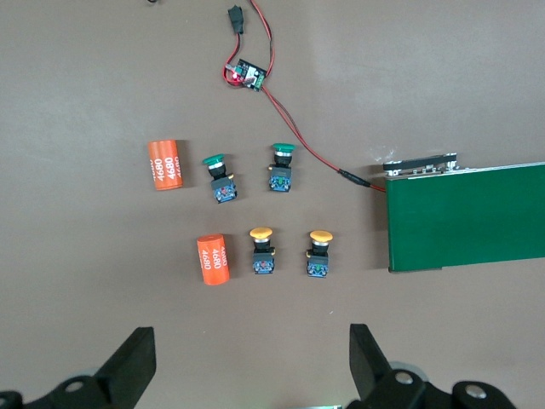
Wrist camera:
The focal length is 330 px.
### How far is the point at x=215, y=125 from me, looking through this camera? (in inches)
22.0 inches

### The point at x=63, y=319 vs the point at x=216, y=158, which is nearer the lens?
the point at x=216, y=158

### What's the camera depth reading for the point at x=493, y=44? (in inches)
20.3 inches

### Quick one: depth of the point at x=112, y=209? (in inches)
23.4 inches

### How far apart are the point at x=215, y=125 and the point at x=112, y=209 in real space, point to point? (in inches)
9.6 inches

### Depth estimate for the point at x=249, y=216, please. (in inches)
23.3 inches

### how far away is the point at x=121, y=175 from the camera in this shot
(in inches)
22.9 inches

